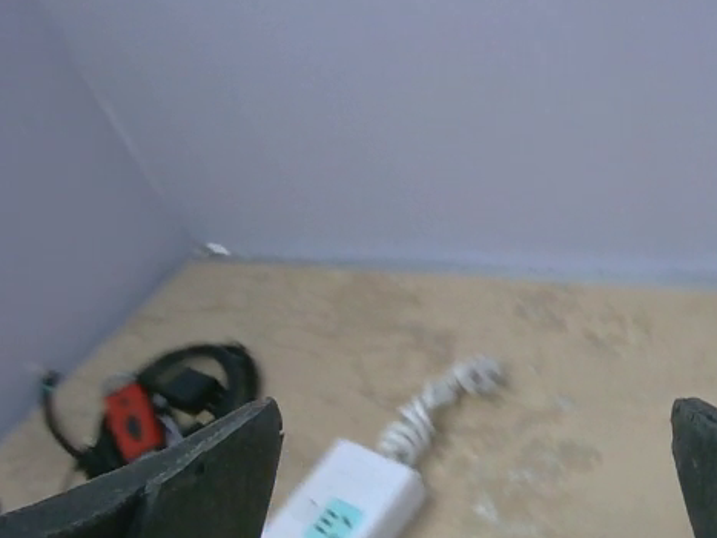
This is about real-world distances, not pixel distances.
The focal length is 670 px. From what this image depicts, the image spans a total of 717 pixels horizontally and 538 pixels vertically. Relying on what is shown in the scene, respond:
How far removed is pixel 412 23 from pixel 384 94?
7.9cm

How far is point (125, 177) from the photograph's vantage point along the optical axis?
880mm

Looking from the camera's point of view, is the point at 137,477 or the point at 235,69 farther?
the point at 235,69

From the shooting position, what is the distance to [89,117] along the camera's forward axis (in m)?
0.845

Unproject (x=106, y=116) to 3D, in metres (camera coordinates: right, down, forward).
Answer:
(-0.289, -0.179, 0.859)

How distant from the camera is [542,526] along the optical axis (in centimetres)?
42.0

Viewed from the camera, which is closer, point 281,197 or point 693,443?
point 693,443

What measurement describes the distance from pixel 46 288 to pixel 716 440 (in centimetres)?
80.9

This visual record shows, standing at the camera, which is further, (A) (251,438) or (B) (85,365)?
(B) (85,365)

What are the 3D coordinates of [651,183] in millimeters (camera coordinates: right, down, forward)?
(245, -72, 528)

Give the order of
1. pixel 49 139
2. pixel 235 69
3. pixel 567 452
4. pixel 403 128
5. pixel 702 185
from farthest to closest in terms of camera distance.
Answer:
pixel 49 139 → pixel 235 69 → pixel 403 128 → pixel 702 185 → pixel 567 452

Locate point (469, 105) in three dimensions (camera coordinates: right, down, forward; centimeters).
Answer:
(9.7, -14.2, 57.8)

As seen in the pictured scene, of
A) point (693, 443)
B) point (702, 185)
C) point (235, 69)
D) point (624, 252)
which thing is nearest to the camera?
point (693, 443)

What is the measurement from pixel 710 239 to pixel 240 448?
1.701 ft

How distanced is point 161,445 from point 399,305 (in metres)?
0.247

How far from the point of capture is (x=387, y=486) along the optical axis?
458mm

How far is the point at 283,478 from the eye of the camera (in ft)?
1.798

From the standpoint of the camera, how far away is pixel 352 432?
0.556 meters

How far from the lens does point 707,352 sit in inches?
18.55

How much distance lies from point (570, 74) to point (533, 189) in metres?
0.121

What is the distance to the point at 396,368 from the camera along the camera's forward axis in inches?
23.49

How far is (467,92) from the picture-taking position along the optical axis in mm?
571

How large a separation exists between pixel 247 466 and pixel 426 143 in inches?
20.87
